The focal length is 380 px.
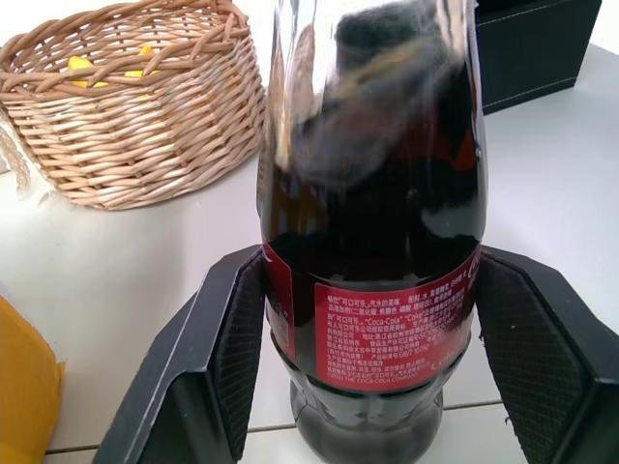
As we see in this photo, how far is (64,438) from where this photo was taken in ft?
0.569

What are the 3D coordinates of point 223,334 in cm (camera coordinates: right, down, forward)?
(-1.4, 1.7, 6.4)

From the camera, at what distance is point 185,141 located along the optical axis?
10.77 inches

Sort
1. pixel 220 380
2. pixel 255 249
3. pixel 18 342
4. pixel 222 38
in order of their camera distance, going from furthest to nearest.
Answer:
pixel 222 38 > pixel 18 342 > pixel 255 249 > pixel 220 380

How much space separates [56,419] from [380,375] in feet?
0.586

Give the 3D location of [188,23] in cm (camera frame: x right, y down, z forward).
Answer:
(-11.0, -19.4, 35.3)

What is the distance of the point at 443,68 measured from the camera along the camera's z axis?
63 millimetres

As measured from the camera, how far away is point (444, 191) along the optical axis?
66 mm

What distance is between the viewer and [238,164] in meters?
0.320

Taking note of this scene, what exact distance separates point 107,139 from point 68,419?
0.167m

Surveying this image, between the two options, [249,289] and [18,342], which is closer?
[249,289]

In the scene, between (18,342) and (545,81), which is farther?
(545,81)

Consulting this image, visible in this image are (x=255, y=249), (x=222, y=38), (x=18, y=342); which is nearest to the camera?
(x=255, y=249)

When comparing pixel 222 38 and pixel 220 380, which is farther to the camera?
pixel 222 38

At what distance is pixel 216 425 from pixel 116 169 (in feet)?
0.811

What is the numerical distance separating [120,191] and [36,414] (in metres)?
0.160

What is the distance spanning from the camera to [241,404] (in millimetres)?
71

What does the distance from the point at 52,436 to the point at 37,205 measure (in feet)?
0.711

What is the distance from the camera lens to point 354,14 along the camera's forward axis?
0.199ft

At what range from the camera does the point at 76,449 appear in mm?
170

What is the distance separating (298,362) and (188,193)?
0.801ft

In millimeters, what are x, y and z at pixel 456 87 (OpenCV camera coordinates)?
(26, -24, 64)

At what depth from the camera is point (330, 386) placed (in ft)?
0.276
